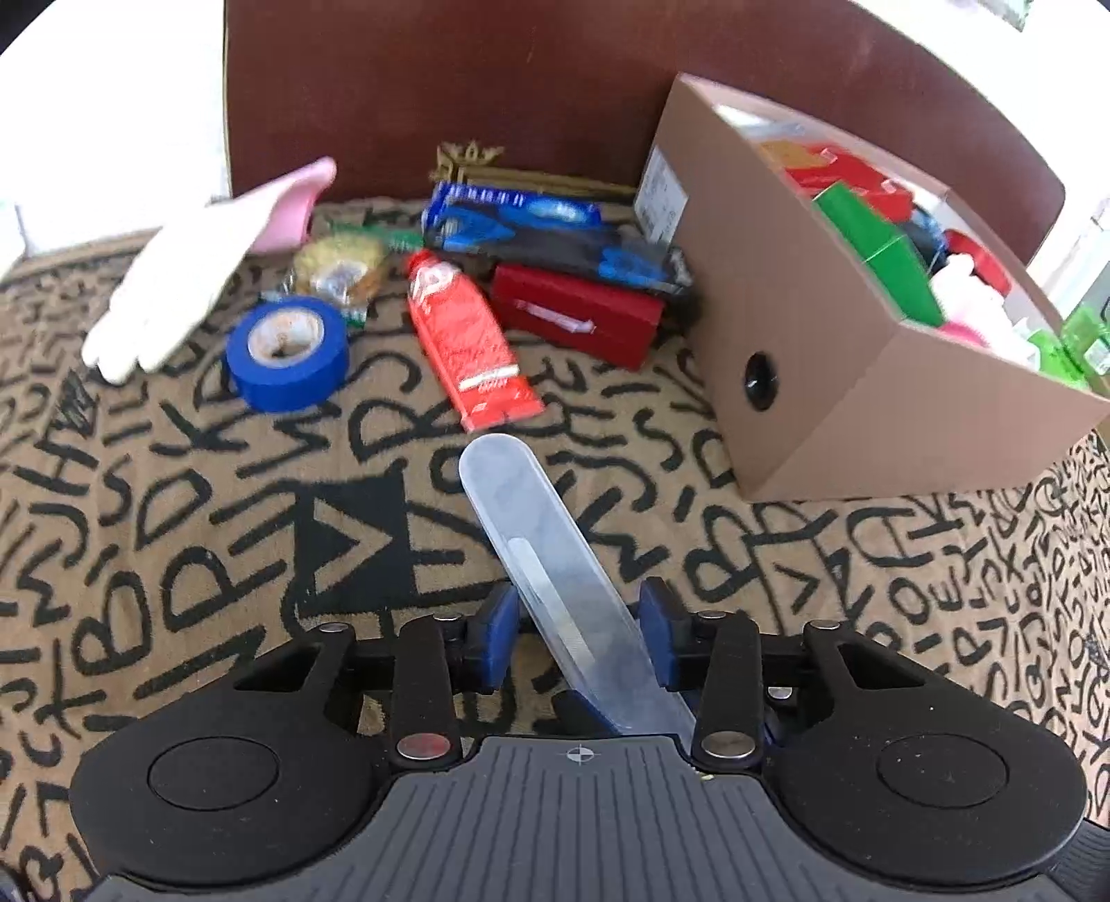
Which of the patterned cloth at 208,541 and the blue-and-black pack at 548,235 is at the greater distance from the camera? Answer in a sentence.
Between the patterned cloth at 208,541 and the blue-and-black pack at 548,235, the greater distance from the camera belongs to the blue-and-black pack.
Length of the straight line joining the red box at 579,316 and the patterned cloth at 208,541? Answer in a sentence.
A string stretched from the red box at 579,316 to the patterned cloth at 208,541 would measure 19.3 cm.
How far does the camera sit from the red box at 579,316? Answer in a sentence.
Seen from the camera, the red box at 579,316 lies at a depth of 24.2 cm.
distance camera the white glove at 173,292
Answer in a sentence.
Seen from the camera, the white glove at 173,292 lies at a depth of 18.3 cm.
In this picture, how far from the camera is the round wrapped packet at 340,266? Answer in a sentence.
From where the picture was taken, the round wrapped packet at 340,266 is about 22.8 cm away.
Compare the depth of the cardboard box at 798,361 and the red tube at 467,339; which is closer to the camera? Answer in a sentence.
When the cardboard box at 798,361 and the red tube at 467,339 are compared by distance to the camera, the closer is the cardboard box.
